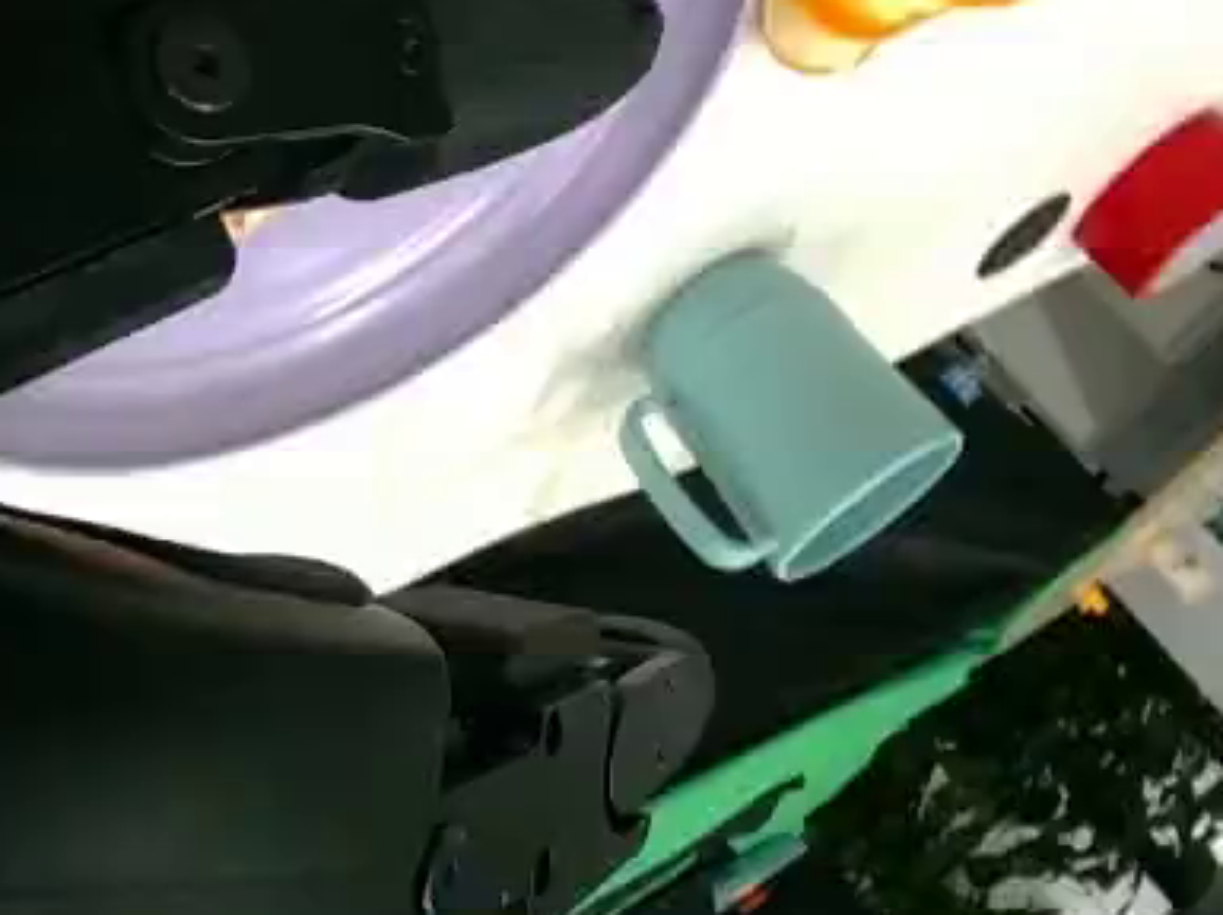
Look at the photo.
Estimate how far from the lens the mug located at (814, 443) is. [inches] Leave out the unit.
16.1
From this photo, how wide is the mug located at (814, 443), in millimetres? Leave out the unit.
114
